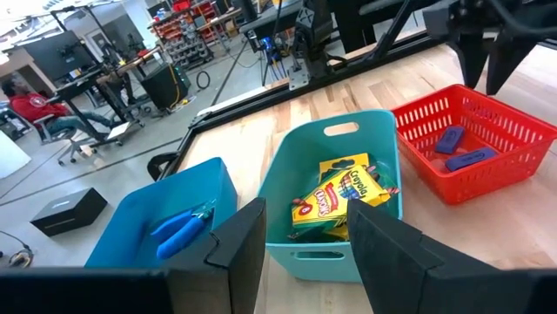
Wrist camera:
[INFO] the spot at pixel column 341, row 285 vs the spot at pixel column 295, row 77 farther: the spot at pixel column 295, row 77
[INFO] depth diff the spot at pixel column 357, row 53 - the spot at pixel column 435, row 30: 314 millimeters
[INFO] the spot at pixel column 217, row 30 z-depth: 4089 millimeters
[INFO] deeper object, the spot at pixel column 263, row 281 vs the spot at pixel column 177, row 85: the spot at pixel column 177, row 85
[INFO] est. distance the spot at pixel column 263, row 281 to the spot at pixel column 341, row 285: 83 millimeters
